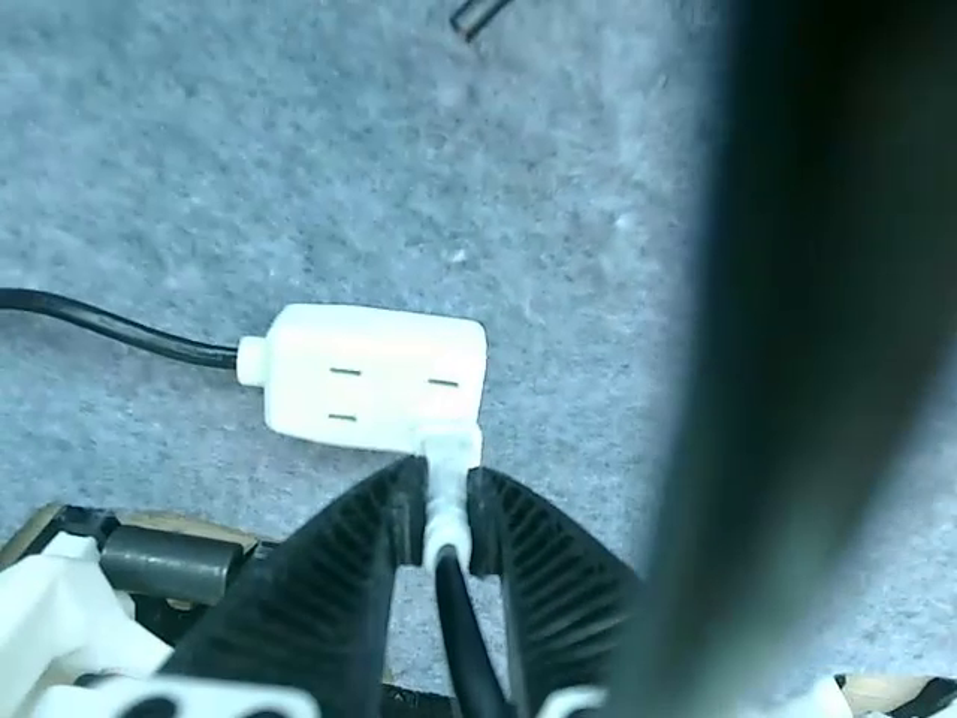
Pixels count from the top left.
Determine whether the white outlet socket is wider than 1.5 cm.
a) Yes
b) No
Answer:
a
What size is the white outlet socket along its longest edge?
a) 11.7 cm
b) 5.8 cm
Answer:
b
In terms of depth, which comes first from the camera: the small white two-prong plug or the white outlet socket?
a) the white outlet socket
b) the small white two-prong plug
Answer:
b
